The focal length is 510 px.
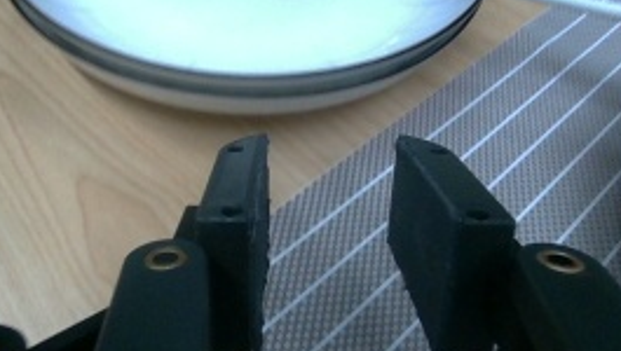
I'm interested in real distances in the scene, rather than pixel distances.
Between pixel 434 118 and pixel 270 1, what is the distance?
3.06 inches

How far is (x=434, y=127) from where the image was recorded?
0.589ft

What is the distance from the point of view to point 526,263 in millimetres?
70

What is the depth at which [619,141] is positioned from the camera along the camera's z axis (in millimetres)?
185

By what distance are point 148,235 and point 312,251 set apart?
48mm

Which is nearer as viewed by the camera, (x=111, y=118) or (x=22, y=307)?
(x=22, y=307)

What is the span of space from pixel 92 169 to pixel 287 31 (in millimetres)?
85

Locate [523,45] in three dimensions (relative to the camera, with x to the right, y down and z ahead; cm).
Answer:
(8.6, -5.3, 20.9)

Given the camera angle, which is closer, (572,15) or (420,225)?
(420,225)

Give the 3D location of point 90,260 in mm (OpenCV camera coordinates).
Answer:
(-62, 24, 140)

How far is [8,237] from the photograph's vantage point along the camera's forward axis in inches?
5.56

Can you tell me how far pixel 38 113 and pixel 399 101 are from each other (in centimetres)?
12.6

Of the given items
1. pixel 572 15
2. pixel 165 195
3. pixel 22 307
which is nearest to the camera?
pixel 22 307

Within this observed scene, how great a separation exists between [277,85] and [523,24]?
134 millimetres

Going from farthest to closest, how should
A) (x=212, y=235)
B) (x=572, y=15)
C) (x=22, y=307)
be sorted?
(x=572, y=15)
(x=22, y=307)
(x=212, y=235)

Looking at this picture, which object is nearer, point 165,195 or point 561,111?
point 165,195

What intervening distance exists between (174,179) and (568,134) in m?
0.137

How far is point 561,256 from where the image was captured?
0.236 ft

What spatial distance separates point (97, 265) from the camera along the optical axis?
0.459 ft

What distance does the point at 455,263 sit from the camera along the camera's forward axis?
76mm

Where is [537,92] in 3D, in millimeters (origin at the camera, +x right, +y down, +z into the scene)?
(85, -31, 194)

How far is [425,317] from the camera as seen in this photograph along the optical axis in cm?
8.6

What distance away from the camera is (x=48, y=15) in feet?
0.448
